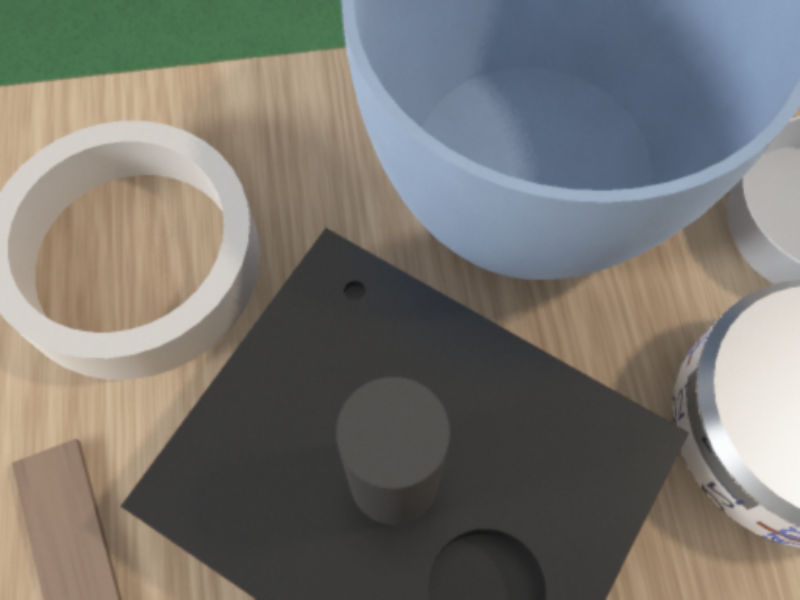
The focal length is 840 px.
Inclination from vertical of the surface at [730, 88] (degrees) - 11°
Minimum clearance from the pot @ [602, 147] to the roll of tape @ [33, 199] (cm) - 5.1 cm
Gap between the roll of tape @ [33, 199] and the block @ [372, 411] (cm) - 1.6 cm
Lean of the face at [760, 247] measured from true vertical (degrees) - 5°
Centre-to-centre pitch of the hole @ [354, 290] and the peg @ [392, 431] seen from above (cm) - 6.5 cm
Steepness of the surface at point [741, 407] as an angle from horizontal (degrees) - 0°
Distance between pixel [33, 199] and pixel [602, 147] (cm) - 21.9 cm
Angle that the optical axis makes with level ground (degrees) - 67°
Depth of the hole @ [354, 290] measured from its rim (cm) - 0.4 cm
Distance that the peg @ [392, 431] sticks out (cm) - 6.1 cm
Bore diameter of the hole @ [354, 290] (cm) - 0.7 cm
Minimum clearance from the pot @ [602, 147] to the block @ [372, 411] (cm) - 1.6 cm
